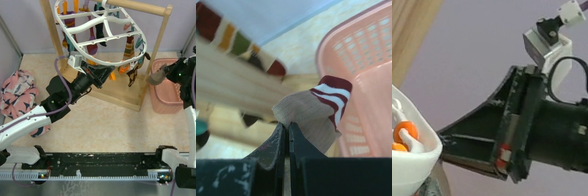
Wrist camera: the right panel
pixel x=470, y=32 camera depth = 72 centimetres
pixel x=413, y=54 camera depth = 34 centimetres
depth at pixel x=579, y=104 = 38 centimetres
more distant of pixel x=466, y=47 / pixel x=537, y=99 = pixel x=466, y=47
